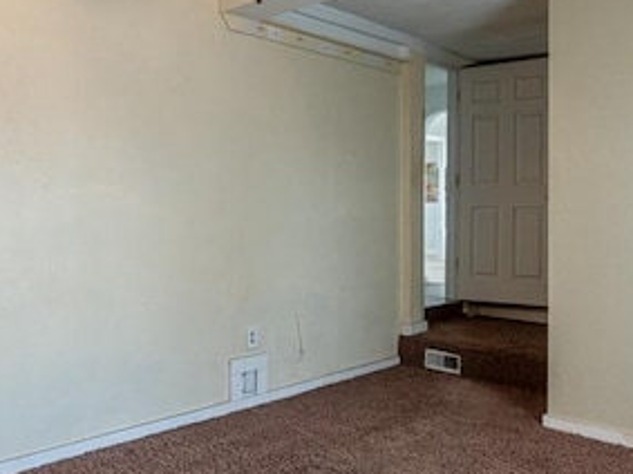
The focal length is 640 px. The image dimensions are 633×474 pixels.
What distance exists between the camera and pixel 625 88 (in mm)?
3073

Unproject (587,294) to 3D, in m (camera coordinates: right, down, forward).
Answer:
(1.30, 0.28, 3.20)

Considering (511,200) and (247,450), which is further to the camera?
(511,200)

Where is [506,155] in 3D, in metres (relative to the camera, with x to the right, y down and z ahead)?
(1.49, -0.65, 5.20)

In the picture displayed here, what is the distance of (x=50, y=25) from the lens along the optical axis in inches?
104

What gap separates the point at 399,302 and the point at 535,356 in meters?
0.99

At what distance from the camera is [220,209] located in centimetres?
336

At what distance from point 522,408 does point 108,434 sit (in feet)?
7.23

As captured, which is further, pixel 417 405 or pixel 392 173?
pixel 392 173

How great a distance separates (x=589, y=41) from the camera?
3163mm

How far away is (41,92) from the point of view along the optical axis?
2.62 meters

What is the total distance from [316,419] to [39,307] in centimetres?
154

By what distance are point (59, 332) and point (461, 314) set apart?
3635 mm

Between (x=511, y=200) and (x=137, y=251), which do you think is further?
(x=511, y=200)

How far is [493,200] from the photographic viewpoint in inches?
207

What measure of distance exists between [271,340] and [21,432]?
57.9 inches

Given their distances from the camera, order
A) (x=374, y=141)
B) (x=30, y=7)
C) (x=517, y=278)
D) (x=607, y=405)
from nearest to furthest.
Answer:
(x=30, y=7) → (x=607, y=405) → (x=374, y=141) → (x=517, y=278)

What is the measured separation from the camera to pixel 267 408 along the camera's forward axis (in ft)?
11.6

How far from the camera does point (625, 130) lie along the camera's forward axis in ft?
10.1

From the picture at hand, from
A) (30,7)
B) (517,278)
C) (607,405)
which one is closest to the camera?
(30,7)

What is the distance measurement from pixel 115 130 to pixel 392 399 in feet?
7.09

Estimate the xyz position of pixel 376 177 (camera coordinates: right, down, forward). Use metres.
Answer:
(0.39, -0.40, 4.37)

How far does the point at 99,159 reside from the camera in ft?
9.26
